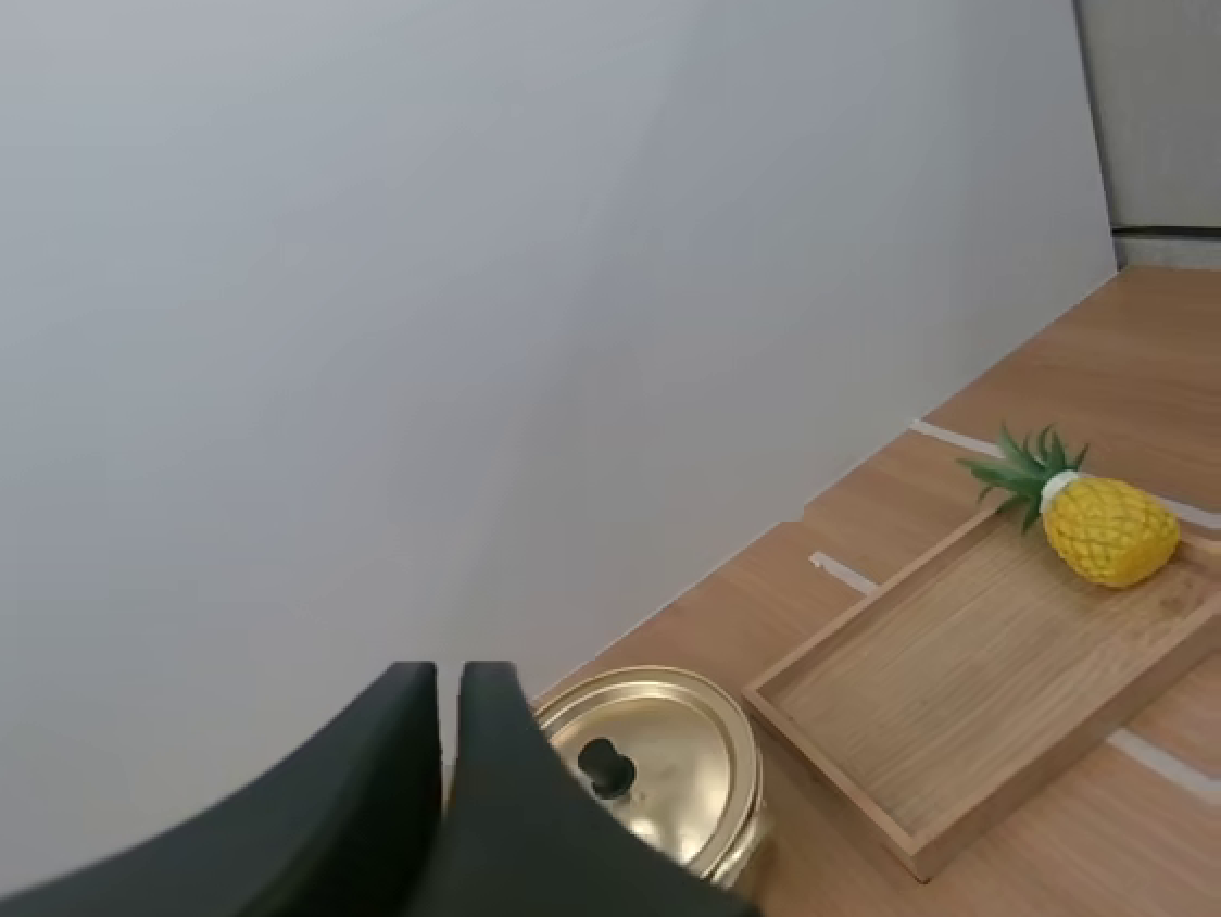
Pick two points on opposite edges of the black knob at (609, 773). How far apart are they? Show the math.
Real size ≈ 3.7 cm
Edge pixels: (584, 748), (627, 791)
Size in the image = √((627 - 584)² + (791 - 748)²) = 61 px
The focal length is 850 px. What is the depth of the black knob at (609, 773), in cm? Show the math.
Distance = focal length × real size / size in the image = 850 × 3.7 / 61 = 51.6 cm
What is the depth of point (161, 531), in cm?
53.6
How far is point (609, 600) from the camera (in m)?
0.673
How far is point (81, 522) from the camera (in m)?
0.517
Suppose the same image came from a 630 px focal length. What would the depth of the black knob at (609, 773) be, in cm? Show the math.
Distance = focal length × real size / size in the image = 630 × 3.7 / 61 = 38.2 cm
